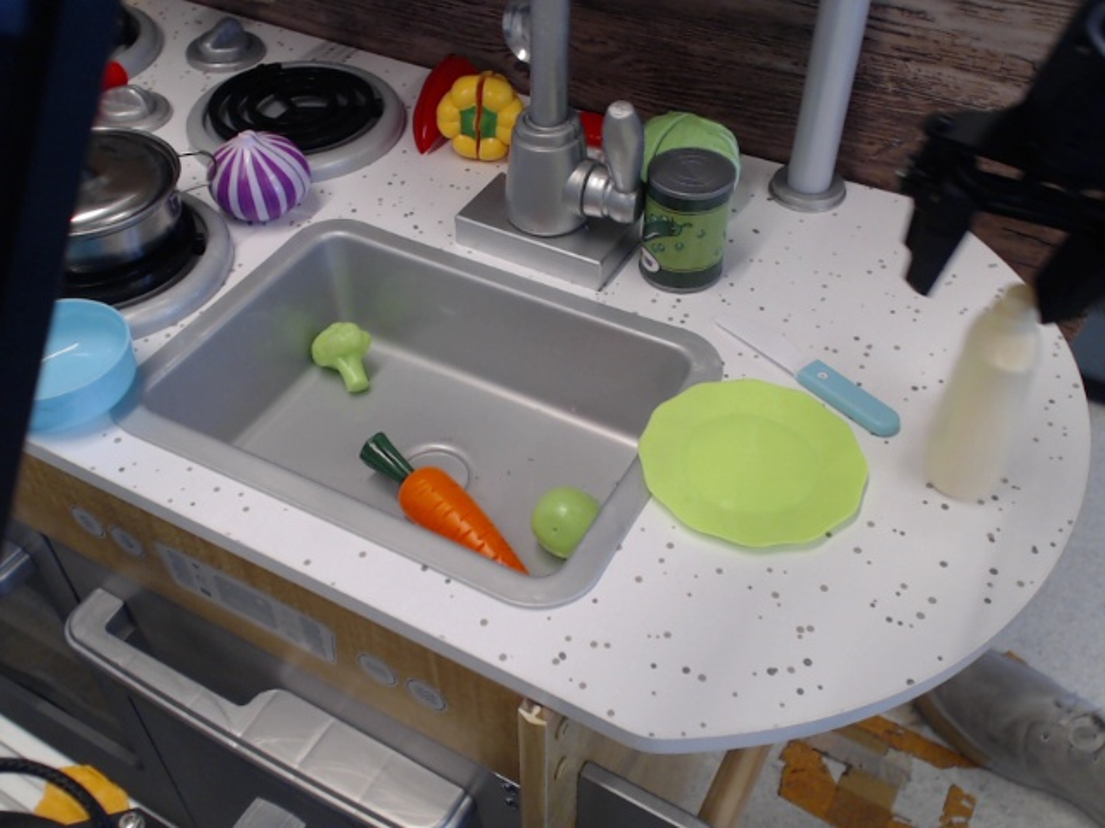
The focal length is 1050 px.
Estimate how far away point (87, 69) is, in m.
0.113
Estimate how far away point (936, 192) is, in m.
0.370
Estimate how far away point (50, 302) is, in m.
0.126
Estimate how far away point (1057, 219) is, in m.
0.372
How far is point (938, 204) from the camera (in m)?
0.366
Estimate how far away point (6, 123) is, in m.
0.111
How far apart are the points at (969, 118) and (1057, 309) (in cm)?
8.6
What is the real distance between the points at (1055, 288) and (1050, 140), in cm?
7.5
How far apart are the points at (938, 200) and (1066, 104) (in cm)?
4.9
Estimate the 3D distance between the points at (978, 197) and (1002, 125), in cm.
2.5
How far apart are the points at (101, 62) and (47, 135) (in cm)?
1.0
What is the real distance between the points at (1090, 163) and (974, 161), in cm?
3.6
